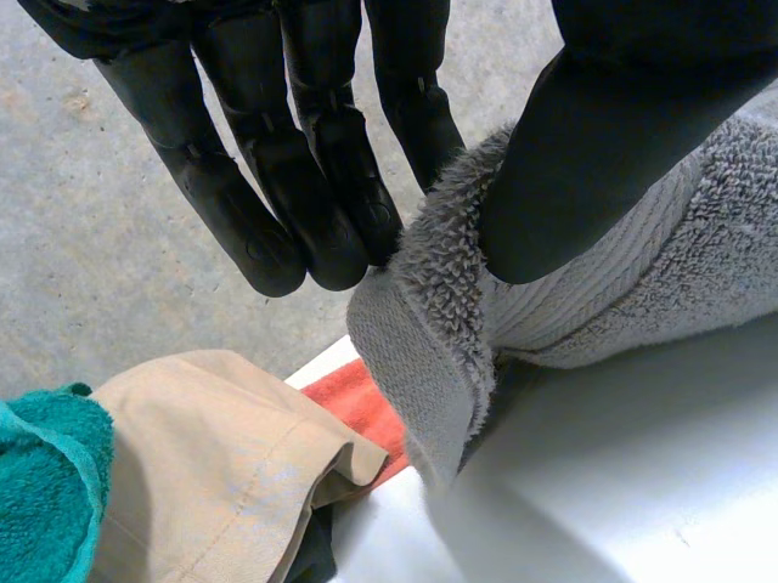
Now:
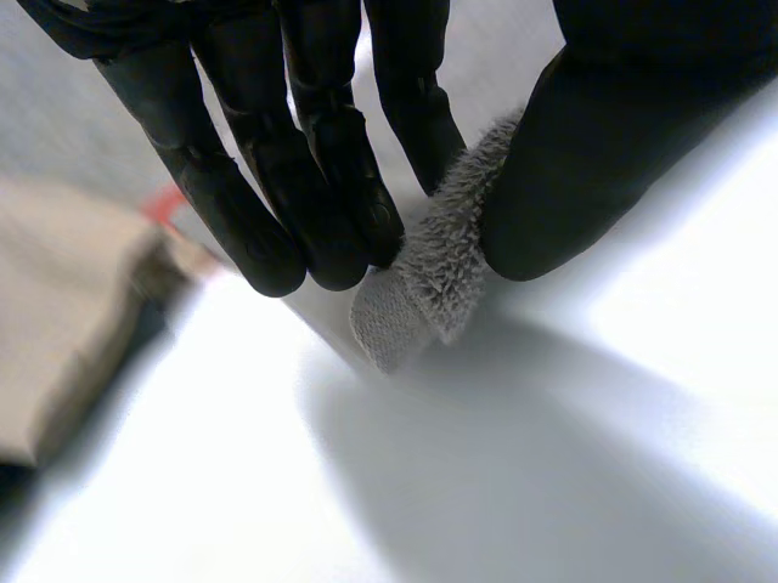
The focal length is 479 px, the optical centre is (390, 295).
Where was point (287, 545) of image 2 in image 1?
out of view
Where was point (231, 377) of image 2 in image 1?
out of view
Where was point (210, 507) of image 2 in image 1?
out of view
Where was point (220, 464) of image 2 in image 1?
out of view
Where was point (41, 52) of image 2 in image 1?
hidden
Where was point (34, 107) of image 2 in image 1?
[230, 278]
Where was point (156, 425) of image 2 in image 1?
out of view
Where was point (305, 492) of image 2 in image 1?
out of view
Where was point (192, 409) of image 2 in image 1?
out of view
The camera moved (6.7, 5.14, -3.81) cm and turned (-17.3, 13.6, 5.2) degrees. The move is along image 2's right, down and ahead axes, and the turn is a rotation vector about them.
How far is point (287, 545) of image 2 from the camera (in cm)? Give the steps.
Match in image 1: out of view, so can't triangulate
Estimated depth ~ 20.1 cm
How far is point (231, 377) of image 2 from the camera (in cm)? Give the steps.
Match in image 1: out of view, so can't triangulate
Estimated depth ~ 25.6 cm
